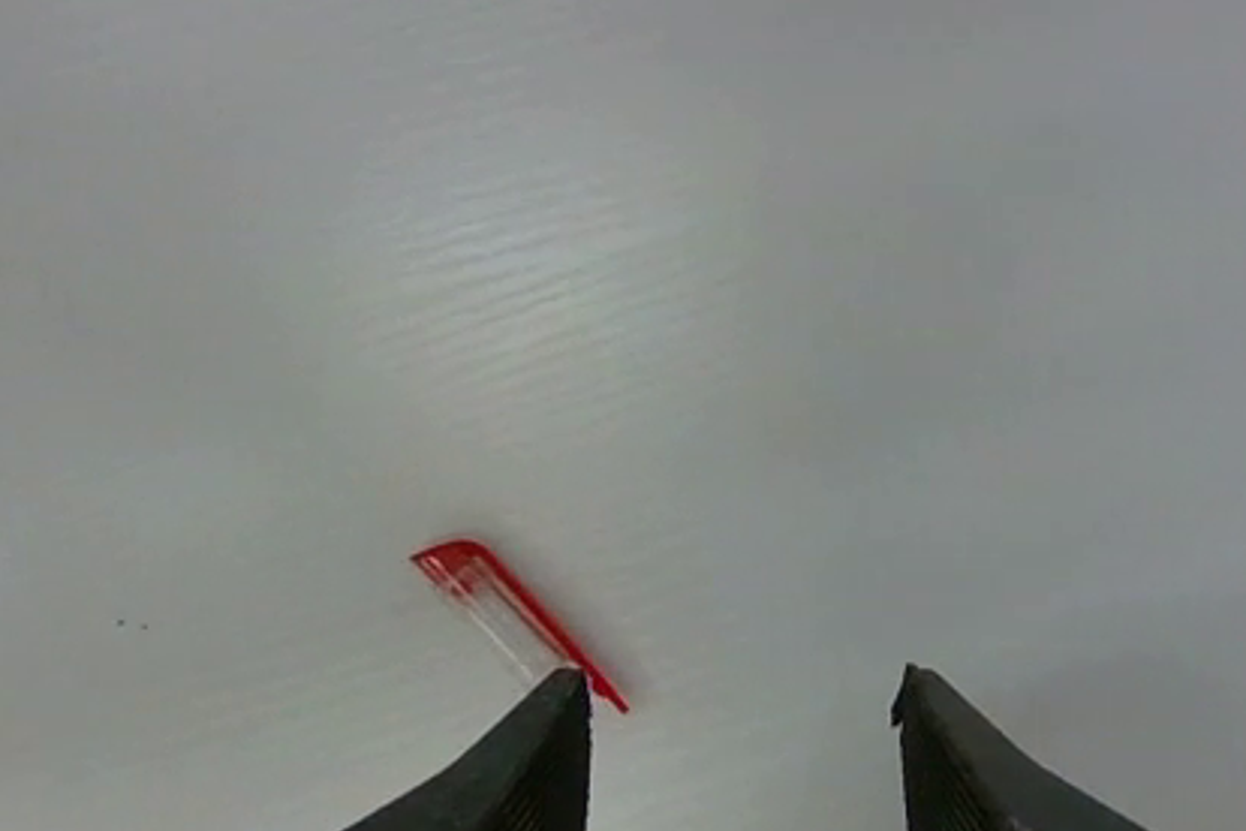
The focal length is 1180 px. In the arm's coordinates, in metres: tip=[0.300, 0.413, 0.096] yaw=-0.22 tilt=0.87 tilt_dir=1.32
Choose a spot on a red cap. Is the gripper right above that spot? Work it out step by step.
Red cap: at (516, 618)
Spot straight below the gripper: (733, 655)
Error right in the image ≈ -0.043 m
Error up in the image ≈ 0.008 m
Image right, in the arm's axes = (cos(yaw), sin(yaw)) = (cos(-0.22), sin(-0.22)) = (0.976, -0.218)
Image up, in the arm's axes = (-sin(yaw), cos(yaw)) = (0.218, 0.976)
Move = error right × image right + error up × image up = -0.043 × (0.976, -0.218) + 0.008 × (0.218, 0.976) = (-0.040, 0.017) m
Goal = tip + move = (0.300, 0.413) + (-0.040, 0.017) = (0.260, 0.430) m
Distance to move = √((-0.040)² + 0.017²) = 0.043 m
Lined up (within 0.02 m)? 0.043 ≥ 0.02, so no
